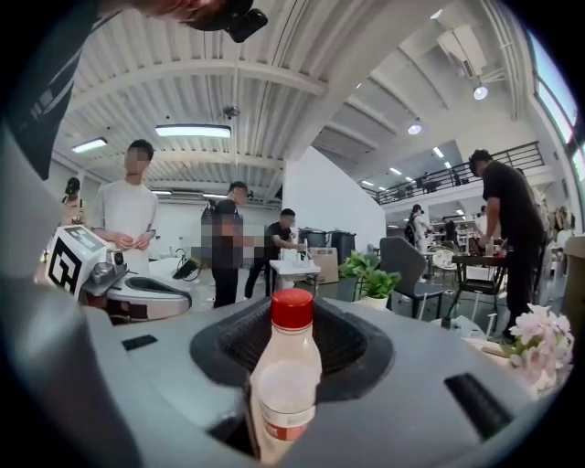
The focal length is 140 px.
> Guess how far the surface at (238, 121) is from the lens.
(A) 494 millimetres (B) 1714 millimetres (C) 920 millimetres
(B) 1714 millimetres
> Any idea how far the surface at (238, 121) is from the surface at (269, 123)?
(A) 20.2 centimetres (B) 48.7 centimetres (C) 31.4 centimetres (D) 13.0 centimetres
(B) 48.7 centimetres
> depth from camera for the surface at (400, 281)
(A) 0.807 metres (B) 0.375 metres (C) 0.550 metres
(A) 0.807 metres
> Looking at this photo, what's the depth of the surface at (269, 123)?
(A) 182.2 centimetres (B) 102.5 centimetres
(A) 182.2 centimetres
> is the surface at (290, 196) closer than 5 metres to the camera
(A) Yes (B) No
(A) Yes
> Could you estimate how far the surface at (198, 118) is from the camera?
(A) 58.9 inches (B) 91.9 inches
(A) 58.9 inches
